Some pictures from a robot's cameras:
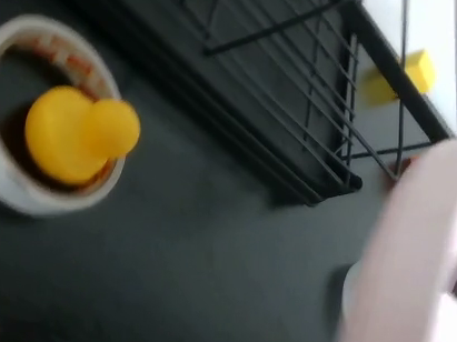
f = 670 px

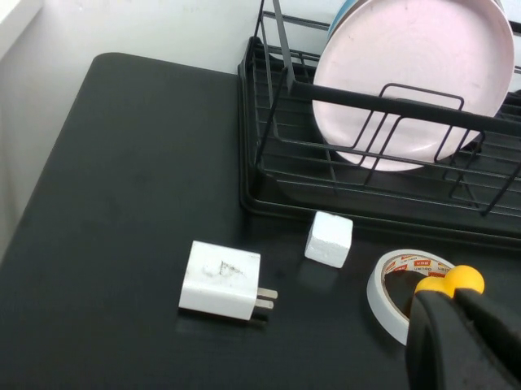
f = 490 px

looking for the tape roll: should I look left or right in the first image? left
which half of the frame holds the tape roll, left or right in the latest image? right
